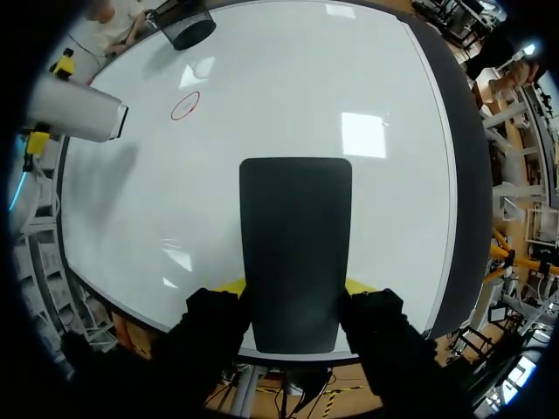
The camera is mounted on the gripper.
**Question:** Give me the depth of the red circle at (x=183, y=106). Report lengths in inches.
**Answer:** 6.9

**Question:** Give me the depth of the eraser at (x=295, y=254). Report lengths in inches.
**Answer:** 3.3

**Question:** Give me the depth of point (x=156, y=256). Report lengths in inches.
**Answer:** 7.1

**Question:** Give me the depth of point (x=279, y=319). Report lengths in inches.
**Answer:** 3.5

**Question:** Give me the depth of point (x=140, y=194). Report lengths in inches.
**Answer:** 7.1

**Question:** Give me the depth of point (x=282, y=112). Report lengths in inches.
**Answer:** 6.8

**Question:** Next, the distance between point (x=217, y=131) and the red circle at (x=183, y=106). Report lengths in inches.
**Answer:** 2.8

